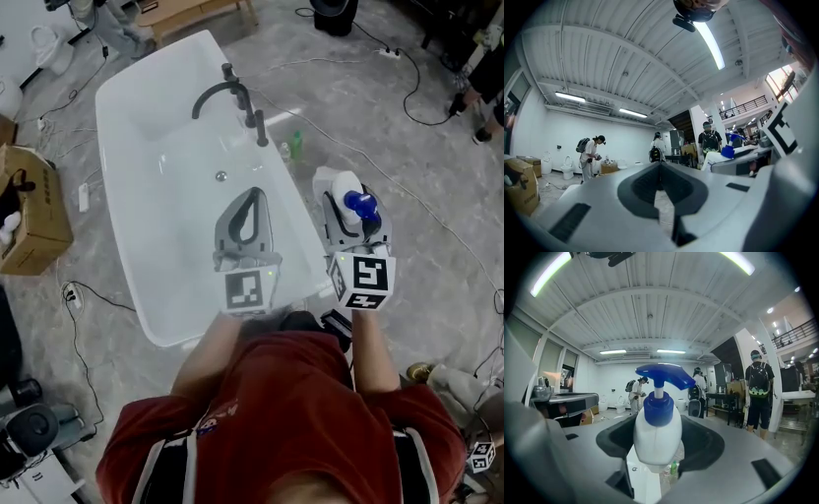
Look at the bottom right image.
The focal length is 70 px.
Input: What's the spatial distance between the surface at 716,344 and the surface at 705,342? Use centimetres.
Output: 44.6 centimetres
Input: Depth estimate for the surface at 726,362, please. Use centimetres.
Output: 274.3 centimetres
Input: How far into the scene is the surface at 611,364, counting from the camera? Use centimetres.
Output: 366.6 centimetres
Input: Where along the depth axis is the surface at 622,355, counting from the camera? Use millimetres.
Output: 3088 millimetres
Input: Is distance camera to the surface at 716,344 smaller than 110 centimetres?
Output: no
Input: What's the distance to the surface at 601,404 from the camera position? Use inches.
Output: 115.0 inches
